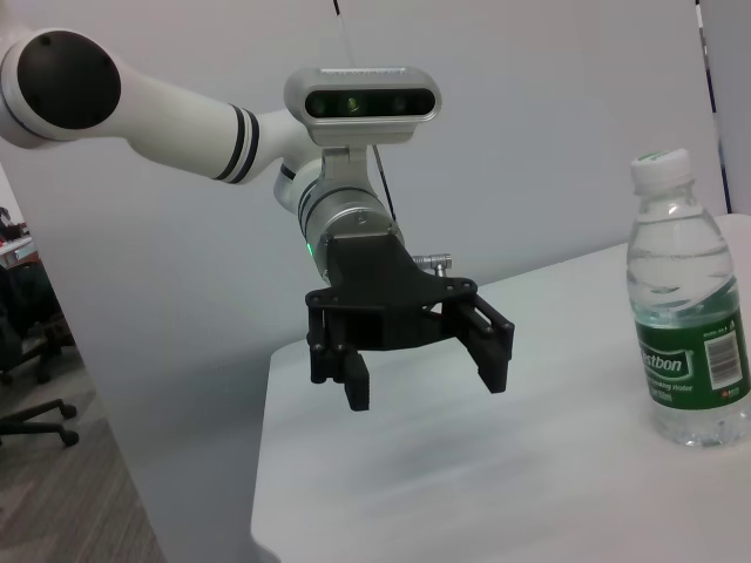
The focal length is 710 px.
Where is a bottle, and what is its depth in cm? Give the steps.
Position in the image: (682, 278)
Edge pixels: (657, 153), (712, 444)
Size in the image = √((712 - 657)² + (444 - 153)²) = 296 px
Physical size ≈ 17.8 cm
Depth = focal length × physical size / size in the image = 710 × 17.8 / 296 = 42.7 cm
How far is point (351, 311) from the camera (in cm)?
38.0
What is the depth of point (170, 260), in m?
0.831
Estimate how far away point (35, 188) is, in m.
0.796
